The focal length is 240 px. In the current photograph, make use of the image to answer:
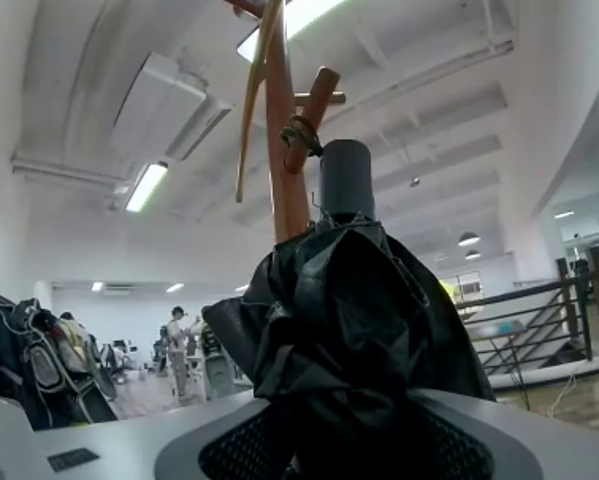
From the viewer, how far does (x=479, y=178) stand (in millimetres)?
3670

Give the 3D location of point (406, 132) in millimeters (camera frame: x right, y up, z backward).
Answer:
(1465, 1595, -3093)

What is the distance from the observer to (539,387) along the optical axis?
4.445 feet

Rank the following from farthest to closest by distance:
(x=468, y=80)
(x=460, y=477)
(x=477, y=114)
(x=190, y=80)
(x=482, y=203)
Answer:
(x=482, y=203) → (x=477, y=114) → (x=468, y=80) → (x=190, y=80) → (x=460, y=477)

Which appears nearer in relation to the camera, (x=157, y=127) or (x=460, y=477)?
(x=460, y=477)

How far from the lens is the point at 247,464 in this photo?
66mm

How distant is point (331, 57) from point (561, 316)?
3.927 m

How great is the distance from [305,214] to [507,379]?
10.586ft

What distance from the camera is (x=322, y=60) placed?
207.1 centimetres

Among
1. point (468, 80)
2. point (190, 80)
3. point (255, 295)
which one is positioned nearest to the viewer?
point (255, 295)

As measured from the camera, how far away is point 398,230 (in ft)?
16.373

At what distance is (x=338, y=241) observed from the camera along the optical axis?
9.9 cm

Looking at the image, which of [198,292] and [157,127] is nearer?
[157,127]

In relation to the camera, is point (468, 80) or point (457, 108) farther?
point (457, 108)

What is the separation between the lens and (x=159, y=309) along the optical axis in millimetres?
4519

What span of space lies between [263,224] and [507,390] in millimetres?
4876

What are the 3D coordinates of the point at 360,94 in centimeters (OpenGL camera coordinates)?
(57.9, 156.0, -230.8)

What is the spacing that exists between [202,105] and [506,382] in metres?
4.015

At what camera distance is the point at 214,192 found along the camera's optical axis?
390.4 centimetres

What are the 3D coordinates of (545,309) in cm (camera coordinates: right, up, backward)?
(295.7, -79.8, -186.7)

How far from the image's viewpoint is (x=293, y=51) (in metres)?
1.957

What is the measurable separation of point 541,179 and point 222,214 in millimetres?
5011

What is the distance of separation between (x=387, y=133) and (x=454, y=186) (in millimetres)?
1936
